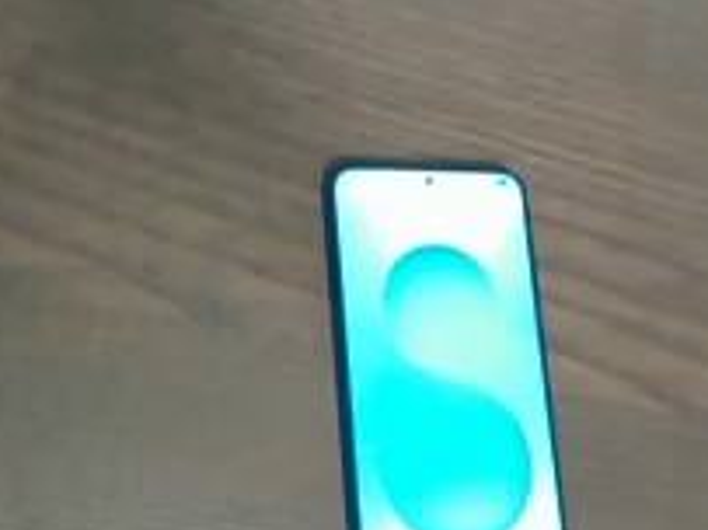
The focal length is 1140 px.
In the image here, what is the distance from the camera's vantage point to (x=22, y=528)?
1.086 ft

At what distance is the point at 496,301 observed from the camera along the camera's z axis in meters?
0.410

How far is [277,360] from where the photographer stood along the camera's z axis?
37.8 cm

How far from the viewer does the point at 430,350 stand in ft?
1.295

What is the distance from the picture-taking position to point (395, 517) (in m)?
0.376

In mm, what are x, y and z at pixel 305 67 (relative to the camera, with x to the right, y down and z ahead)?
(-19, -71, 408)

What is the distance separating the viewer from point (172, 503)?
352 millimetres

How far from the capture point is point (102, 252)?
1.185 feet

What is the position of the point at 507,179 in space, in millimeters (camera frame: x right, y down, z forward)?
(53, -31, 425)

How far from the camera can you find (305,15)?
1.356 ft

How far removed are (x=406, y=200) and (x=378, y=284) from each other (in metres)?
0.033

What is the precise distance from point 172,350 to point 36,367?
1.76 inches

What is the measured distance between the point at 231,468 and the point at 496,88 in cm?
17.8

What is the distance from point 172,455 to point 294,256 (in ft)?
0.264

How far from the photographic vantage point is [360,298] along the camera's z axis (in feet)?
1.280

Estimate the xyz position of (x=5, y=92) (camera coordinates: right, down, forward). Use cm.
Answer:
(-11.5, -5.7, 35.9)

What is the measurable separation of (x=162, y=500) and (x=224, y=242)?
0.088m

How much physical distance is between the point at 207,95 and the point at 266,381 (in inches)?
3.95
